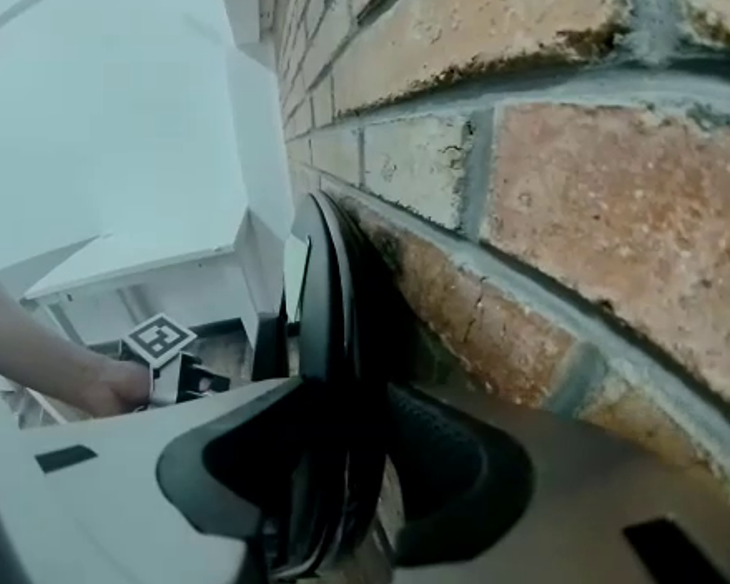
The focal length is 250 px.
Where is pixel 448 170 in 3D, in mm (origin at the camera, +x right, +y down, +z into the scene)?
(31, -44, 83)

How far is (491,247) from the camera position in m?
0.075

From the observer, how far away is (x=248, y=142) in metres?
0.797

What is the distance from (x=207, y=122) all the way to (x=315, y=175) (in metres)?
0.817

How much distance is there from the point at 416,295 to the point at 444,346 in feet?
0.101

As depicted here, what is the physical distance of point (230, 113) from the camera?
28.63 inches

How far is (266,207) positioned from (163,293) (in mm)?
716

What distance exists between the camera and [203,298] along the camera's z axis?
1.109 meters

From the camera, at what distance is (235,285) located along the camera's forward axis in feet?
2.217

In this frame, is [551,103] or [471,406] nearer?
[551,103]

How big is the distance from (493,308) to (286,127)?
78.2 cm

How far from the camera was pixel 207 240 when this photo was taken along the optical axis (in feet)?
1.967

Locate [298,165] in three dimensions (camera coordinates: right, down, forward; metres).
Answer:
(-0.153, -0.291, 0.516)

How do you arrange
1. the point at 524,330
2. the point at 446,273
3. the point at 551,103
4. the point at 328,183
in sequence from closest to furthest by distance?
the point at 551,103 → the point at 524,330 → the point at 446,273 → the point at 328,183

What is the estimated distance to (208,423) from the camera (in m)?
0.061

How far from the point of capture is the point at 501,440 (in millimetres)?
60

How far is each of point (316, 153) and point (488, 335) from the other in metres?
0.312

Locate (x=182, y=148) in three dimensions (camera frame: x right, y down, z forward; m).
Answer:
(-0.731, -0.555, 0.741)

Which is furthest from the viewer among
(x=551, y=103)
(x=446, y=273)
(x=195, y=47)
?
(x=195, y=47)

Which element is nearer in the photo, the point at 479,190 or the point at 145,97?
the point at 479,190

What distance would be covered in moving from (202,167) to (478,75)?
1.106m

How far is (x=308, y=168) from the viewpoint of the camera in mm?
388

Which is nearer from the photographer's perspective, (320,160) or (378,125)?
(378,125)
